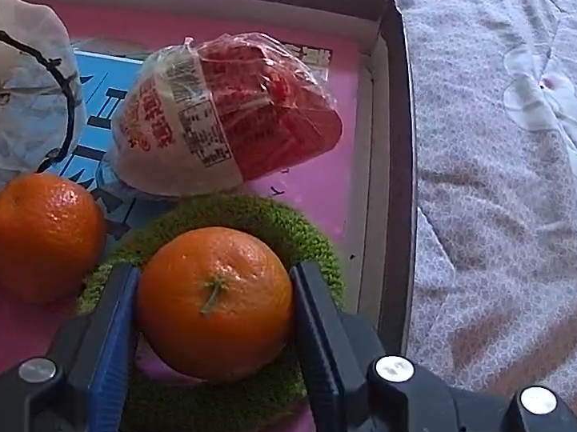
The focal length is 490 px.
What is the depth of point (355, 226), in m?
0.164
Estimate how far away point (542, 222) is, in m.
0.169
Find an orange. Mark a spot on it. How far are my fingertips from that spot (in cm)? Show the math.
Where the fingertips would meet: pixel (221, 286), depth ≈ 12.9 cm
Orange: pixel (215, 292), depth ≈ 10.2 cm
Forward = object depth - fingertip depth = 10.2 - 12.9 = -2.7 cm
Right of the fingertips ≈ -0.2 cm
Down from the fingertips ≈ -0.6 cm
Distance = sqrt(forward^2 + right^2 + down^2) = sqrt((-2.7)^2 + (-0.2)^2 + (-0.6)^2) = 2.8 cm
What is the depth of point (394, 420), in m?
0.068
